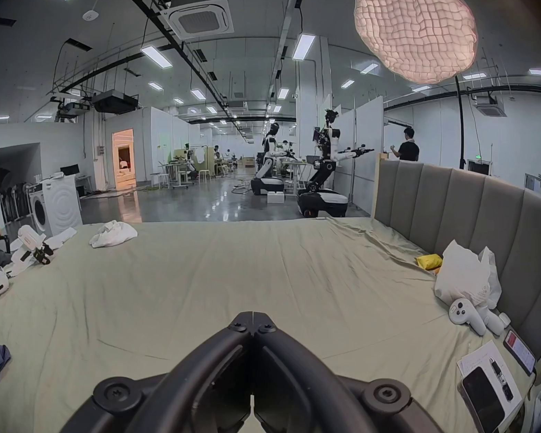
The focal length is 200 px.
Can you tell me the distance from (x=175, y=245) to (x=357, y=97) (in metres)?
7.710

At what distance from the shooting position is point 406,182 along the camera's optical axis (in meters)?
0.764

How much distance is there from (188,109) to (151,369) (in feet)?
26.567

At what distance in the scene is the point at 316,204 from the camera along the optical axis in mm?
2554

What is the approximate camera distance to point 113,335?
258 mm

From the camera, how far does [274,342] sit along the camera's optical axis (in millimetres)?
68

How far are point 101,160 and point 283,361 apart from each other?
824.7cm

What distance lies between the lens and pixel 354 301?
42.0 cm

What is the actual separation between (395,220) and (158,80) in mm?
7880

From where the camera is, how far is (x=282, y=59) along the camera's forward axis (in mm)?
4957

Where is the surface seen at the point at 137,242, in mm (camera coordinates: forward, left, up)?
(697, 561, -106)

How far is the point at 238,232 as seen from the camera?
2.782ft

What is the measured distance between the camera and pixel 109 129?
202.30 inches

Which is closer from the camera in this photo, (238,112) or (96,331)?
(96,331)

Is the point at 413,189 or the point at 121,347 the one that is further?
the point at 413,189

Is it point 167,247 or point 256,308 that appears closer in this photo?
point 256,308

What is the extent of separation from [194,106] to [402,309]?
321.69 inches

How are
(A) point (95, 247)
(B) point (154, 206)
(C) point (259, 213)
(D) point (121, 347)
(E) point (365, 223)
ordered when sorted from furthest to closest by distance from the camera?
(B) point (154, 206), (C) point (259, 213), (E) point (365, 223), (A) point (95, 247), (D) point (121, 347)

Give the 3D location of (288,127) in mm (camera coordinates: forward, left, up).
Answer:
(6567, -680, 3175)

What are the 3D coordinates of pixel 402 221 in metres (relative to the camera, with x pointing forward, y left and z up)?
(0.799, -0.631, -0.015)

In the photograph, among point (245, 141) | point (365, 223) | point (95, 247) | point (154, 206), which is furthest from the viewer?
point (245, 141)

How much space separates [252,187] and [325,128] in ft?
7.221

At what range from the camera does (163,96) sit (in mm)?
5688
